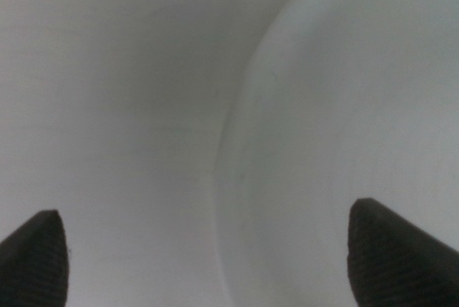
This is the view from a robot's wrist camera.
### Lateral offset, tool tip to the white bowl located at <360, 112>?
right: 5.1 centimetres

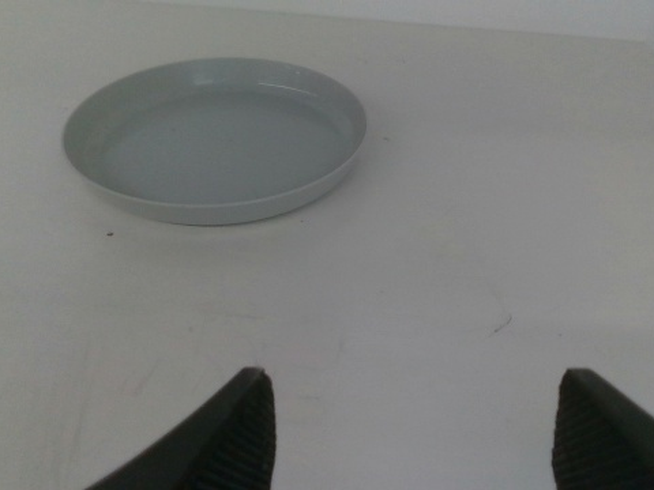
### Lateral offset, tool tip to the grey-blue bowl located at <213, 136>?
left: 12.4 centimetres

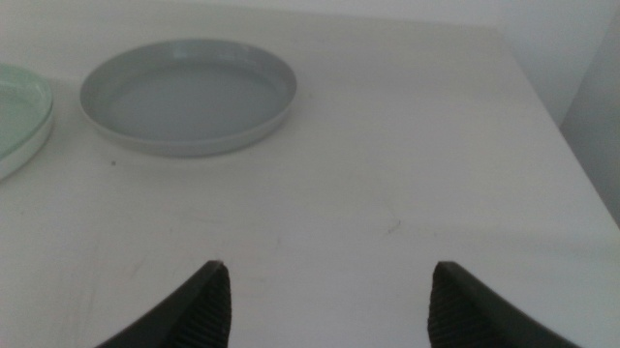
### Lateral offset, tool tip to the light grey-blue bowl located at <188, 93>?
left: 12.2 centimetres

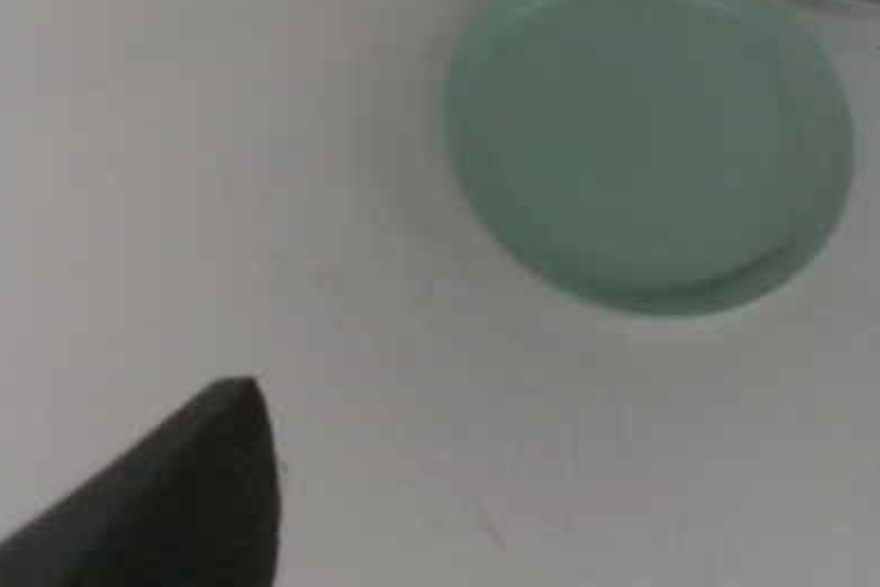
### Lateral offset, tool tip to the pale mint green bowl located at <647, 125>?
right: 3.6 centimetres

